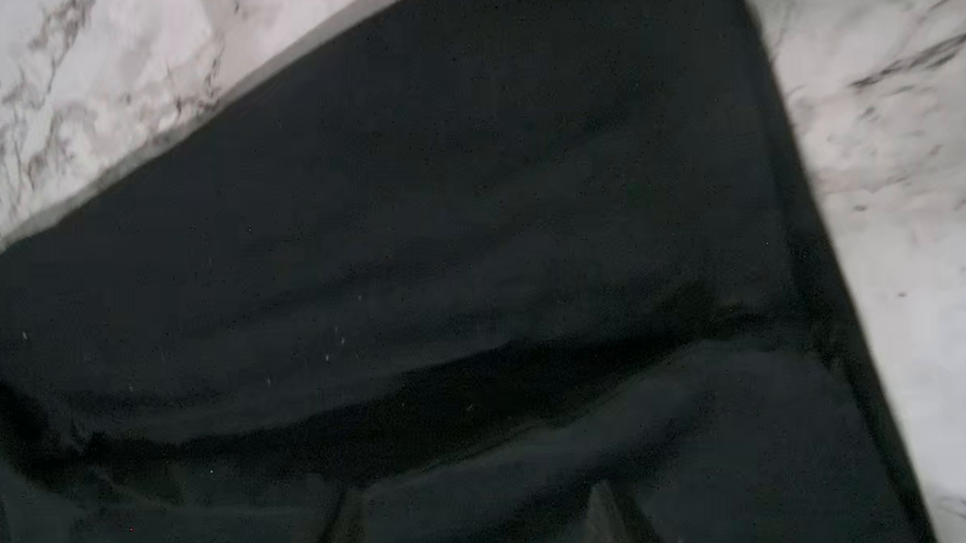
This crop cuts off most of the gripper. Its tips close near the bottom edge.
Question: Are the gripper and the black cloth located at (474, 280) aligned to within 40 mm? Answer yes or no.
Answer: Yes.

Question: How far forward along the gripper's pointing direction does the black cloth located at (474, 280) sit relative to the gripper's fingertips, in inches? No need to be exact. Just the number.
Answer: 4

